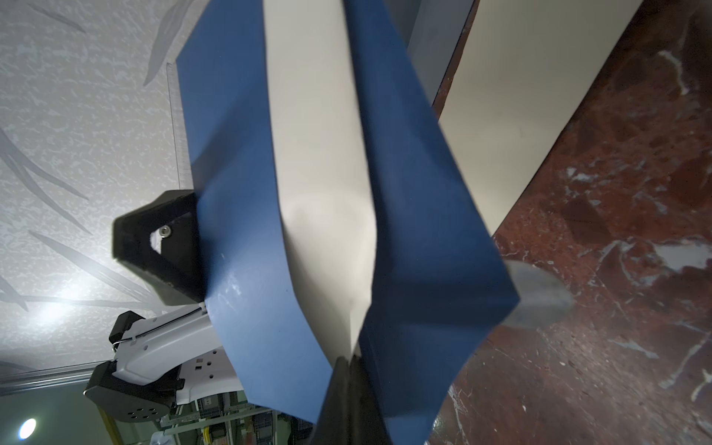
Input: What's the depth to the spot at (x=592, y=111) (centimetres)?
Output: Roughly 16.6 centimetres from the viewpoint.
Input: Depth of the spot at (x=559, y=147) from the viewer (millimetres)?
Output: It's 185 millimetres away.
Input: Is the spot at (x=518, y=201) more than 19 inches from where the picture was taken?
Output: no
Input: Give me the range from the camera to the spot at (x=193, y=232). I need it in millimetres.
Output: It's about 148 millimetres away.
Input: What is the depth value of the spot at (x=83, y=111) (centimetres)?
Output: 49.6 centimetres from the camera.
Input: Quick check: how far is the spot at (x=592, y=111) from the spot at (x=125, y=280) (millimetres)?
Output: Around 898 millimetres, point to point.
